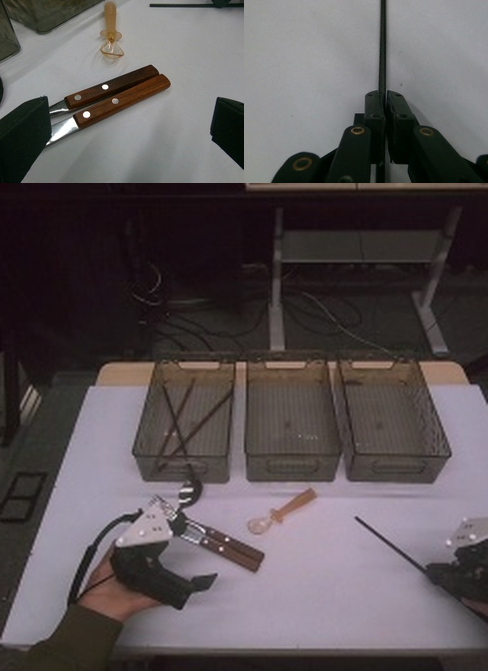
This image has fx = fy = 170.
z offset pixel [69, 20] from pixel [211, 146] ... 88 mm
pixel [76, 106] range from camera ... 139 mm
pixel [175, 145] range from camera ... 139 mm
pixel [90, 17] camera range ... 242 mm
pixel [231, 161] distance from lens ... 138 mm
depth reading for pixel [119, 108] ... 144 mm
